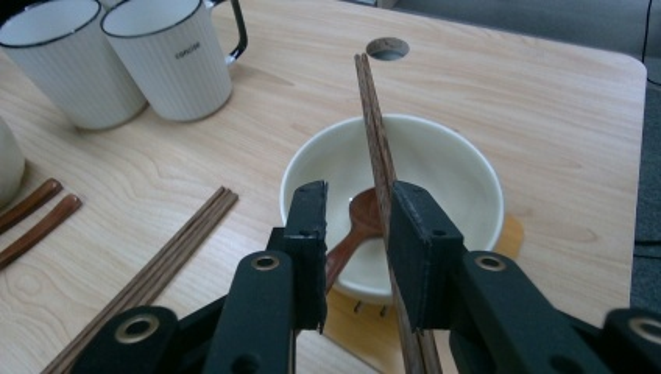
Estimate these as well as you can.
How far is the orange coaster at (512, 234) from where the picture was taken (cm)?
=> 24 cm.
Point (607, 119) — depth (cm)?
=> 30 cm.
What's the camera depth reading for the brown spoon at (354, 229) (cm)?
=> 19 cm.
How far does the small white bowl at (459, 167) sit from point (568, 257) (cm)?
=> 10 cm.
